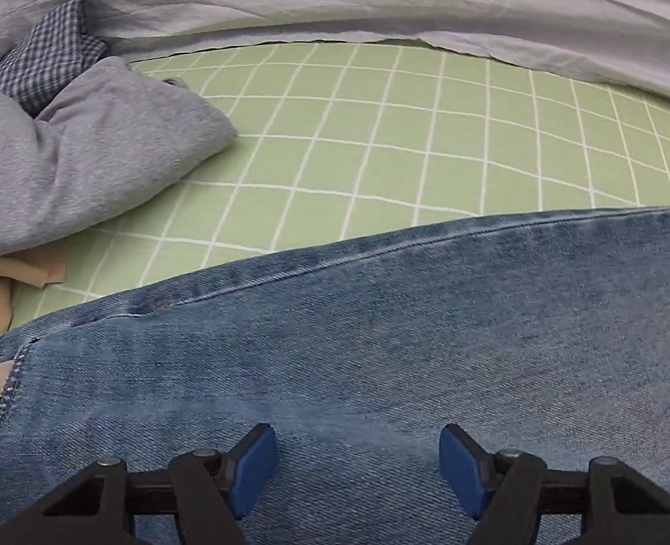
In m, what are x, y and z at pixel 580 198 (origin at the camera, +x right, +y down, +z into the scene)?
(0.160, -0.054, 0.254)

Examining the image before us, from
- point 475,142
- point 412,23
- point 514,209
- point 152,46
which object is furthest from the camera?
point 152,46

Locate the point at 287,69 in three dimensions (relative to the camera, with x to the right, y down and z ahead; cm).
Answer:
(-4.1, -17.4, 34.3)

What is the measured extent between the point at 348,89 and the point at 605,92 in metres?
0.229

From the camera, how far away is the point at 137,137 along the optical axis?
0.262 meters

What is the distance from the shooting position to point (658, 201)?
250 millimetres

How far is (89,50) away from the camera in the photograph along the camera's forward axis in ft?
1.175

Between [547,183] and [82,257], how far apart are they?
315 millimetres

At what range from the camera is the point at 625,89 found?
0.317 meters

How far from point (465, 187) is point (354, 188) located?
0.069 m

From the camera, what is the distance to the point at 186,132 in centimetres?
26.9

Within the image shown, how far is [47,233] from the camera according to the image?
0.222 m

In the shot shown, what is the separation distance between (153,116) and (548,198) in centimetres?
26.5

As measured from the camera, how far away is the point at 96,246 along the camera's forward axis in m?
0.269

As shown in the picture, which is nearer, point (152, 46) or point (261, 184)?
point (261, 184)

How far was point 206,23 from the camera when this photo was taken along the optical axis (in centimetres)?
36.9

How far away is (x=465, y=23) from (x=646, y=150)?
0.188 meters

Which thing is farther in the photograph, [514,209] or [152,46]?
[152,46]

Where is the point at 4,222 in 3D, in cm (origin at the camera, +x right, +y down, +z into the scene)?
(-20.0, -3.8, 21.0)

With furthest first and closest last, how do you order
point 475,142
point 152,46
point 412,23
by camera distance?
1. point 152,46
2. point 412,23
3. point 475,142

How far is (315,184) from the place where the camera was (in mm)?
273

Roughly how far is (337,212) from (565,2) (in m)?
0.282
